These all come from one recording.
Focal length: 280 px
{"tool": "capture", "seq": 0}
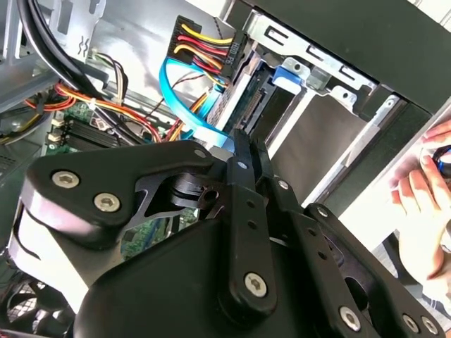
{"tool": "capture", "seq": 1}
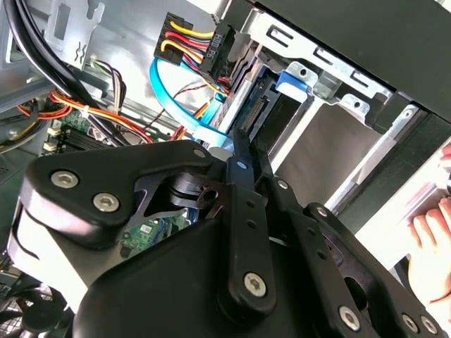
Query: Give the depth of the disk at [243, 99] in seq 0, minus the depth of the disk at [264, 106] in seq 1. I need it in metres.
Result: 0.026 m.
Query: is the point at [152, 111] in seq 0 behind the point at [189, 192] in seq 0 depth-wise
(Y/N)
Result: Y.
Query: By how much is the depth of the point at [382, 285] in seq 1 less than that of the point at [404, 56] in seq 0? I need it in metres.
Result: 0.055 m.
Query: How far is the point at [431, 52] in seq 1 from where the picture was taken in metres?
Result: 0.125 m.
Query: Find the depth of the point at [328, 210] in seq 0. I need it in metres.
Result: 0.122 m.
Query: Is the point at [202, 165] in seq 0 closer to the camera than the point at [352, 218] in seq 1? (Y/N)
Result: Y.
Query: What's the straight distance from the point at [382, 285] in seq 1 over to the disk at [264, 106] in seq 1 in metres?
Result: 0.104 m.
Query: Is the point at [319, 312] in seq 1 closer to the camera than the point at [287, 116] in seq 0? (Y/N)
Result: Y.
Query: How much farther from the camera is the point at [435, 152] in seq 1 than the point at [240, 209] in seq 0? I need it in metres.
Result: 0.059 m.
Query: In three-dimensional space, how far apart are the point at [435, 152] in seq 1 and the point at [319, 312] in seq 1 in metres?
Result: 0.129 m.
